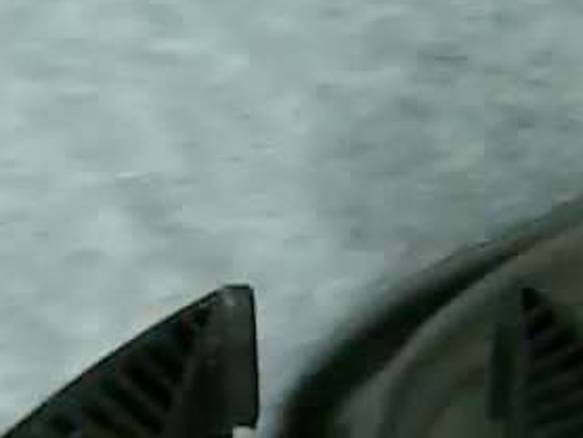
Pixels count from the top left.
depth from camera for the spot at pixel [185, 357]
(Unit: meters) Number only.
0.115
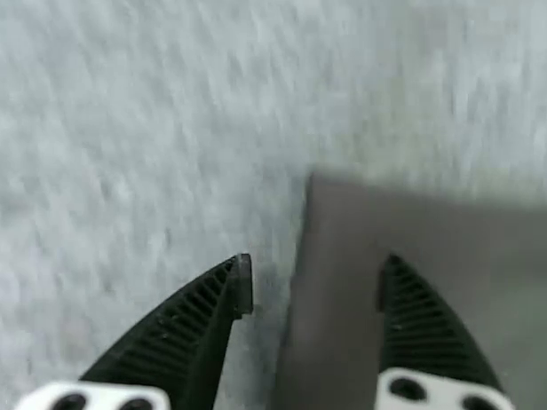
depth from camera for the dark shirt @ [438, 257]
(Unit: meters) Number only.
0.153
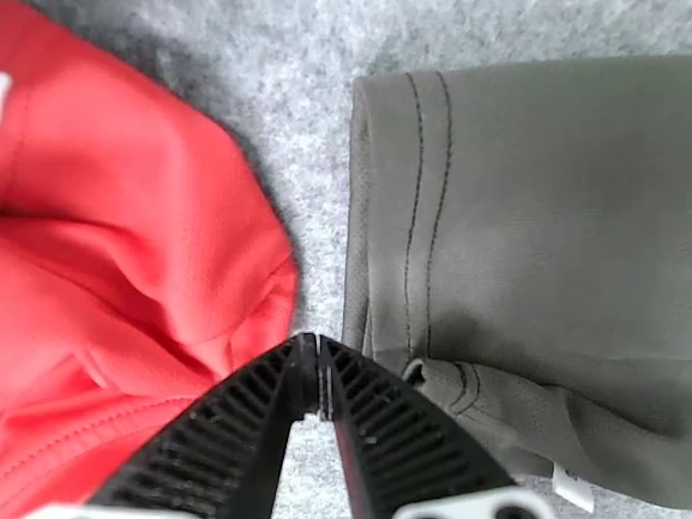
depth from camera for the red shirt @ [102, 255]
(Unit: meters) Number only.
0.138
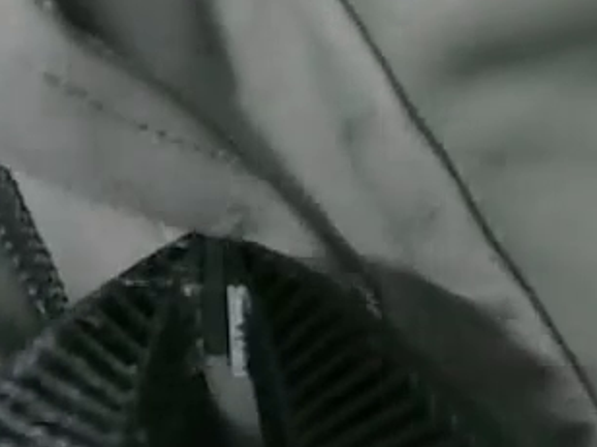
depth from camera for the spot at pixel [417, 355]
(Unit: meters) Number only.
0.105
